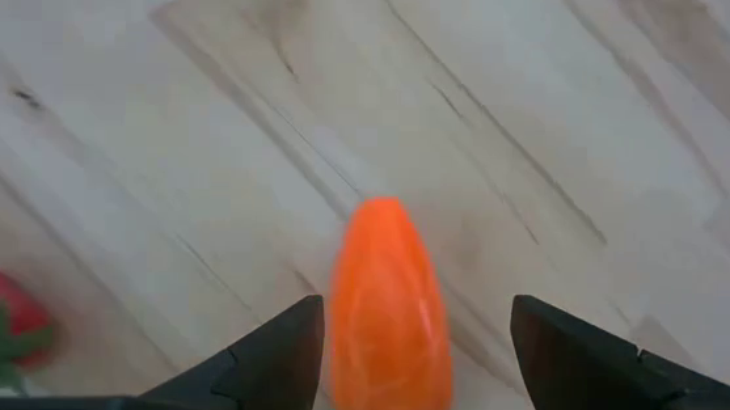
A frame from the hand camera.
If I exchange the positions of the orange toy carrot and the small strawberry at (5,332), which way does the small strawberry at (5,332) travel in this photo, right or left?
right
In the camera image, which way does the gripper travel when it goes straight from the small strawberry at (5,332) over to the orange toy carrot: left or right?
right
